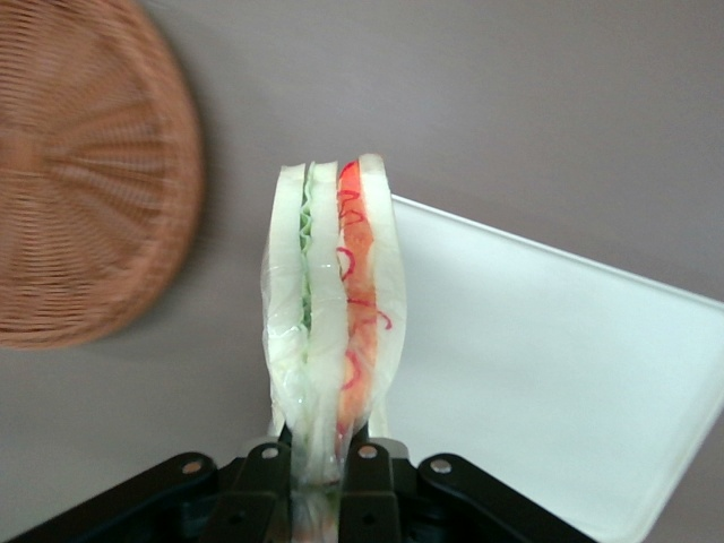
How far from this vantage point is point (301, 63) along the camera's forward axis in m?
0.335

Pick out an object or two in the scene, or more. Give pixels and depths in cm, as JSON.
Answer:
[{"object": "wrapped sandwich", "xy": [330, 328], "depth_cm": 13.8}]

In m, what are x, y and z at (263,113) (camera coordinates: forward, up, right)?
(0.343, 0.128, -0.080)

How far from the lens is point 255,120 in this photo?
34.4 centimetres

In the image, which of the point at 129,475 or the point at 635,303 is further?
the point at 129,475

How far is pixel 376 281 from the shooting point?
0.490 ft

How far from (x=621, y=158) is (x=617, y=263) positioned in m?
0.085

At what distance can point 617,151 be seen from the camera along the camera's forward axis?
0.346 metres

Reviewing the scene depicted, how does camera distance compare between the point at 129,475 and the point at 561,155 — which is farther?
the point at 129,475

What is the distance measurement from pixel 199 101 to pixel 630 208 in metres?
0.356

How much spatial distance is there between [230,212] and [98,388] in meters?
0.211

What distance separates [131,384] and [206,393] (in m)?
0.069

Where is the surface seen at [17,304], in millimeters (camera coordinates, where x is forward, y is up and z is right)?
(355, -22, -283)

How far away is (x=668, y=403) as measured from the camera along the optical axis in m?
0.396

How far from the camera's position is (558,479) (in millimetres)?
417

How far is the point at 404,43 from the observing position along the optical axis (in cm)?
33.1

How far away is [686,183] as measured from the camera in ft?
1.151

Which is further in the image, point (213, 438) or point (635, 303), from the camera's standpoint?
point (213, 438)
